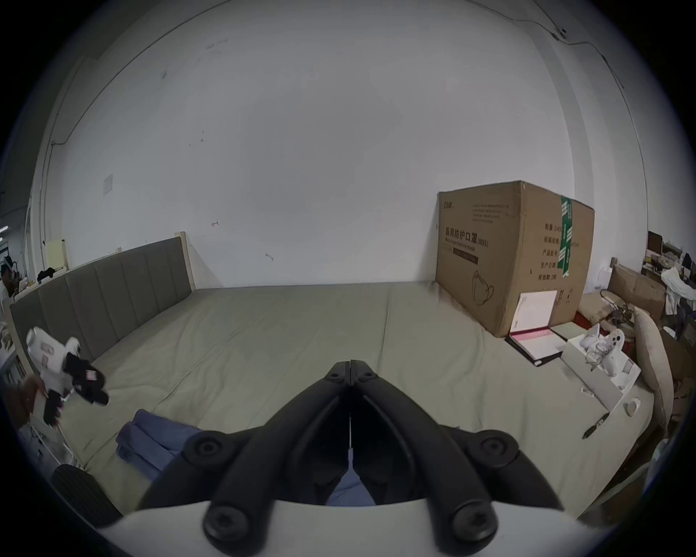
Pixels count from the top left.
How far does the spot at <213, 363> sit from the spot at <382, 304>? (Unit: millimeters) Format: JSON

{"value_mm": 656}

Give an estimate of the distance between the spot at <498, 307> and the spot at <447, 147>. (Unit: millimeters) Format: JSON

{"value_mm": 891}

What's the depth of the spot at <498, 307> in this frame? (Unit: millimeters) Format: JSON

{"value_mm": 556}

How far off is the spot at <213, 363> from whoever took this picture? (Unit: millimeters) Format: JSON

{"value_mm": 470}

